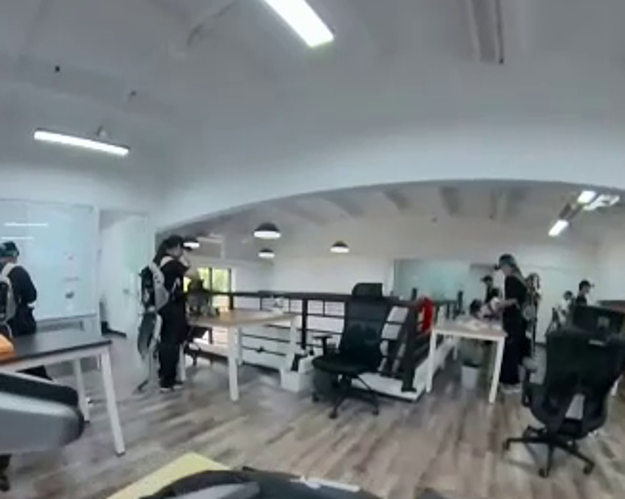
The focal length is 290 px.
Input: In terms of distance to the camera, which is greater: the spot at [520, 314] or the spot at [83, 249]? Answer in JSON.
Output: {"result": "spot at [83, 249]"}
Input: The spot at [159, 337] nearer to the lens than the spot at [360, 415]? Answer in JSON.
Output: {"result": false}
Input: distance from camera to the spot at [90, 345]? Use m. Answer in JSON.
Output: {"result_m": 1.39}
